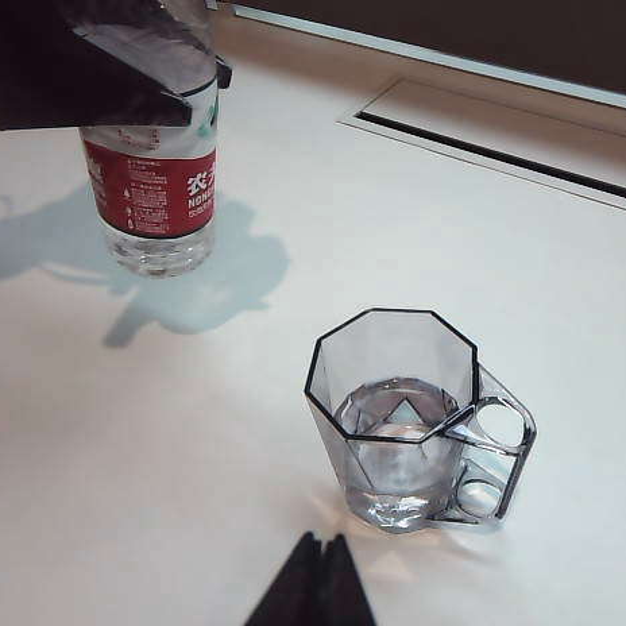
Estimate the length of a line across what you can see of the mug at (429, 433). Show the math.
Physical size ≈ 12.5 cm
Endpoints: (381, 309), (464, 523)
Size in pixels = √((464 - 381)² + (523 - 309)²) = 230 px
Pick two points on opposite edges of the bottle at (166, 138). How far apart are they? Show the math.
Physical size ≈ 6.4 cm
Endpoints: (83, 144), (215, 136)
Size in pixels = √((215 - 83)² + (144 - 136)²) = 132 px
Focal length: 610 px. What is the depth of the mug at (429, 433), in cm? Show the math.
Depth = focal length · physical size / size in pixels = 610 · 12.5 / 230 = 33.2 cm
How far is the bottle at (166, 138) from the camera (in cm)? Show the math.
Depth = focal length · physical size / size in pixels = 610 · 6.4 / 132 = 29.6 cm
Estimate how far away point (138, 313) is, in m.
0.453
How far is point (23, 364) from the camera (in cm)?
42.3
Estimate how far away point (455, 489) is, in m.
0.324
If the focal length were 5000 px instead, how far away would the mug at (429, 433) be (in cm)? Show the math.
Depth = focal length · physical size / size in pixels = 5000 · 12.5 / 230 = 271.7 cm
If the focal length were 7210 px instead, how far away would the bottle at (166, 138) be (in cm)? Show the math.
Depth = focal length · physical size / size in pixels = 7210 · 6.4 / 132 = 349.6 cm
